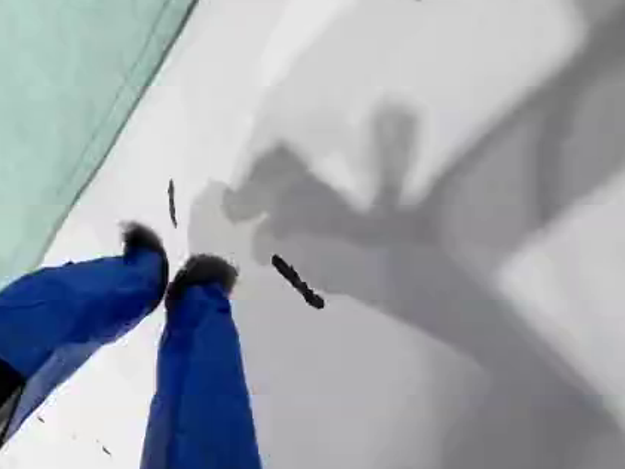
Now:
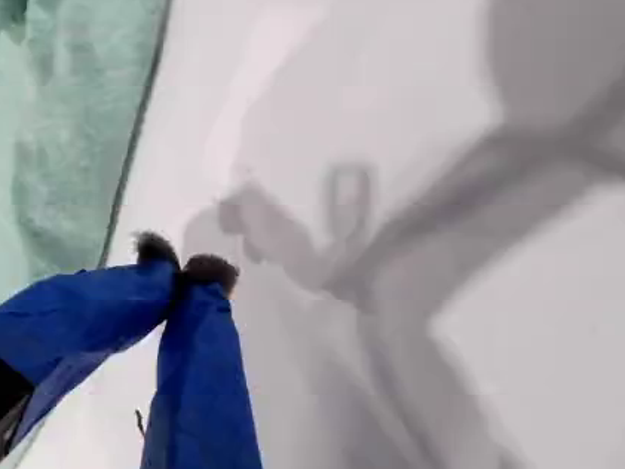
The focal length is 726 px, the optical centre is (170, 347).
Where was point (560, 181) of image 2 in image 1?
out of view
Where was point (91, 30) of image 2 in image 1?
out of view
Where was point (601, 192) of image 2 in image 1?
out of view
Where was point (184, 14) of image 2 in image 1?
out of view
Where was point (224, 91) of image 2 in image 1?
out of view
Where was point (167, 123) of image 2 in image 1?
out of view
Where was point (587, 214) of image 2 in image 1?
out of view
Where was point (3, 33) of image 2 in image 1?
out of view
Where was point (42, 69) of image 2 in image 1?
out of view
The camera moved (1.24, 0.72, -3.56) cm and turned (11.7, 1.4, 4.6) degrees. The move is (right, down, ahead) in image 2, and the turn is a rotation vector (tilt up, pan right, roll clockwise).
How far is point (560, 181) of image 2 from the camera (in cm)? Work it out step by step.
In image 1: out of view, so can't triangulate
Estimated depth ≈ 13.5 cm
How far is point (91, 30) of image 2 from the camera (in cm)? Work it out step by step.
In image 1: out of view, so can't triangulate
Estimated depth ≈ 20.3 cm
